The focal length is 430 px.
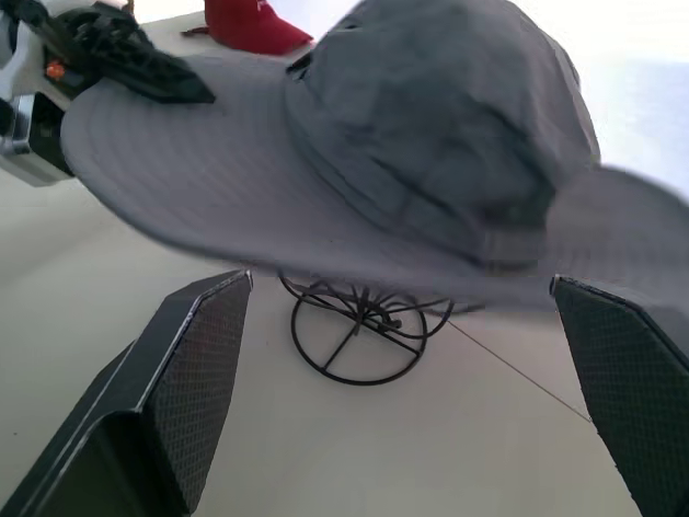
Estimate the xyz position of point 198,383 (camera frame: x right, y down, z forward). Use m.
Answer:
(-0.024, 0.021, 0.072)

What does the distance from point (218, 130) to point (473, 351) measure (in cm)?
28.0

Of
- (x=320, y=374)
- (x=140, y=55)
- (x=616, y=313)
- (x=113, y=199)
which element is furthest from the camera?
(x=320, y=374)

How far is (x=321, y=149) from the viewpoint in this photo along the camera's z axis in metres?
0.227

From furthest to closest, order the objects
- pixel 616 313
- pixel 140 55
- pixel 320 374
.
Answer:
1. pixel 320 374
2. pixel 140 55
3. pixel 616 313

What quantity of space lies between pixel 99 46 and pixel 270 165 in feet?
0.402

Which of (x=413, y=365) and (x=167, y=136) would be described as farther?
(x=413, y=365)

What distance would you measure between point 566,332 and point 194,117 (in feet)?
0.723

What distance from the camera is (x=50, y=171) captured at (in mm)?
261

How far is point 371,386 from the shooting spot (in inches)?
13.78

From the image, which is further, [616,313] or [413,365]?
[413,365]

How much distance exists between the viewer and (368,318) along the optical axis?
392 mm

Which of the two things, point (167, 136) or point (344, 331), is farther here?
point (344, 331)

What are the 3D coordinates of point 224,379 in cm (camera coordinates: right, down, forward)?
(-2.3, 2.3, 8.3)

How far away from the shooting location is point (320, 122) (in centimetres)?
23.0

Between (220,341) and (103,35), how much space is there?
24.0 centimetres

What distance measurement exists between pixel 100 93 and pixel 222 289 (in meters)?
0.214

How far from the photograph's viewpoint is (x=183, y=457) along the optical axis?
6.6 centimetres

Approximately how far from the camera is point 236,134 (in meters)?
0.240

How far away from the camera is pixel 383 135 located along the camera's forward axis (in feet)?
0.693

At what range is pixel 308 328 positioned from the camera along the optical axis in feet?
1.259

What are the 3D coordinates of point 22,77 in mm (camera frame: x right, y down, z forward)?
(-181, -102, 239)
